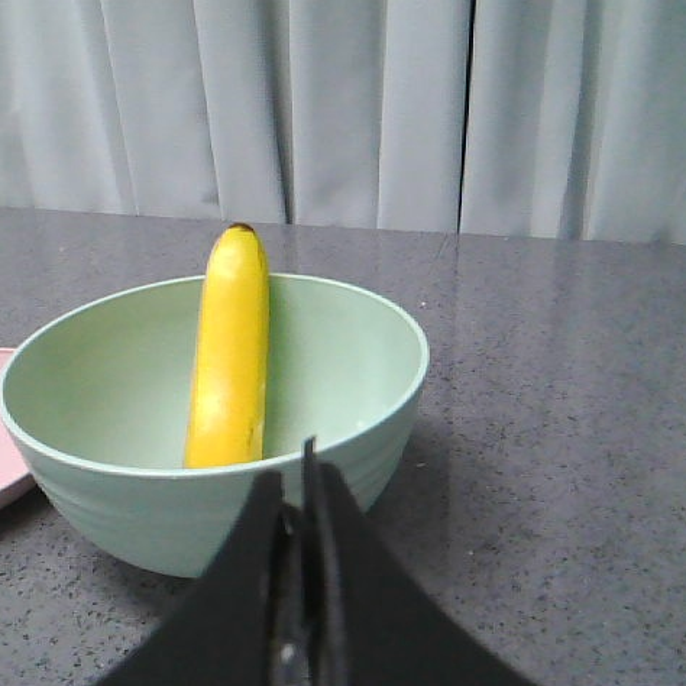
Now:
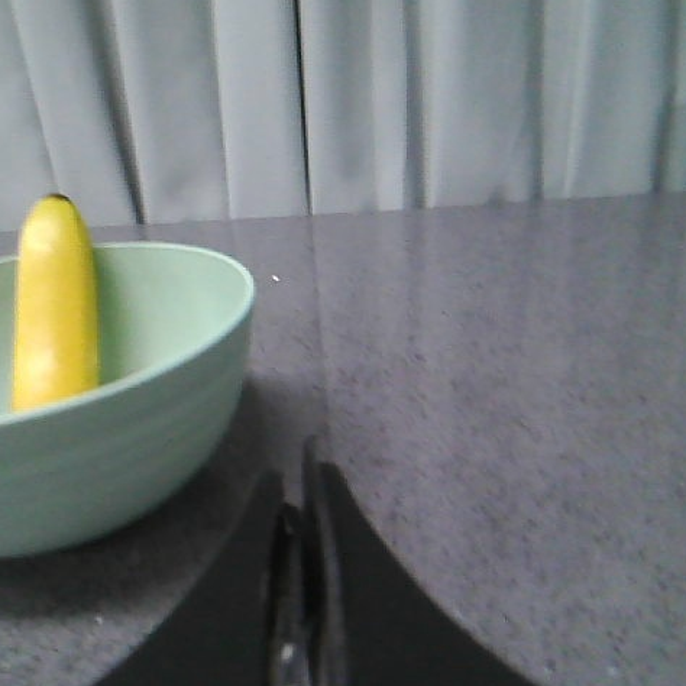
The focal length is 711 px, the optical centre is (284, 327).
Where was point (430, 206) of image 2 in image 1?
[588, 237]
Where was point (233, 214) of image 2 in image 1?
[381, 224]
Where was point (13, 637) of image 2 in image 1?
hidden
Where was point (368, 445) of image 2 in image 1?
[517, 511]
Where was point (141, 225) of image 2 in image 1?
[289, 224]
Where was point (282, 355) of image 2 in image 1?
[430, 394]
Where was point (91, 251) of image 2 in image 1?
[268, 282]
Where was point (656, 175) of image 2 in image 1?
out of view
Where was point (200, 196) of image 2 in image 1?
[349, 201]
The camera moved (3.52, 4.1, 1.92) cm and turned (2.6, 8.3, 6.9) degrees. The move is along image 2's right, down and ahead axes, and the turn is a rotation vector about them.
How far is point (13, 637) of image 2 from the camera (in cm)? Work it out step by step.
In image 1: hidden, so can't triangulate
Estimated depth: about 26.9 cm
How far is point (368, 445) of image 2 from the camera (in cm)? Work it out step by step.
In image 1: (517, 511)
Lens distortion: small
Without the rotation = (517, 511) rotated by (-2.6, -8.3, -6.9) degrees = (431, 515)
Parallax in y = 515 - 445 = 70 px
Pixels from centre = 515 - 327 = 188 px
Depth = (focal length * move down - pixels from centre * move ahead) / parallax = (711 * 4.1 - 188 * 1.92) / 70 = (2915.1 - 360.96) / 70 = 2554.14 / 70 = 36.5 cm
